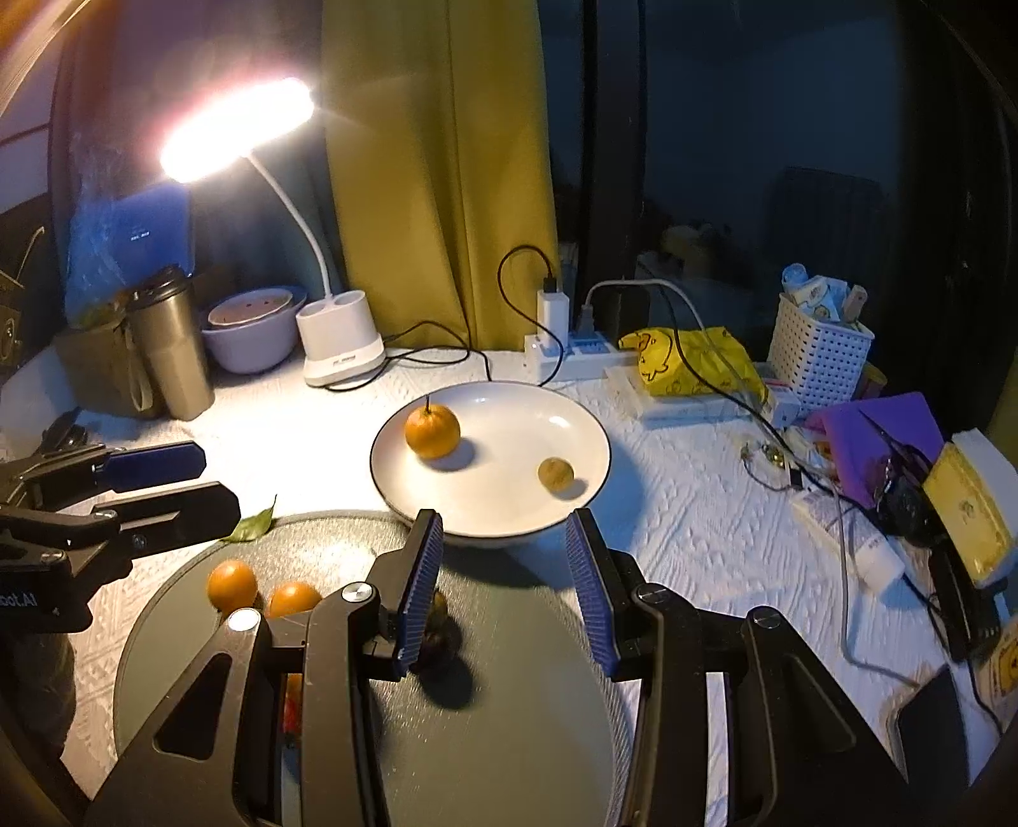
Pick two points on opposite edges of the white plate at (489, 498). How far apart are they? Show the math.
True span ≈ 17.3 cm
Opposite edges: (370, 463), (609, 463)
Apparent span = 609 − 370 = 239 px
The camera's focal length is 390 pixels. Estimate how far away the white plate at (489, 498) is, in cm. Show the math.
Distance = focal length × true span / apparent span = 390 × 17.3 / 239 = 28.2 cm
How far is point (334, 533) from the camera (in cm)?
24.7
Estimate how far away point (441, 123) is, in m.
0.32
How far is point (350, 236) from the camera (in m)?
0.41
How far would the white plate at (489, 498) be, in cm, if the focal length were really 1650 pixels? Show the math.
Distance = focal length × true span / apparent span = 1650 × 17.3 / 239 = 119.4 cm
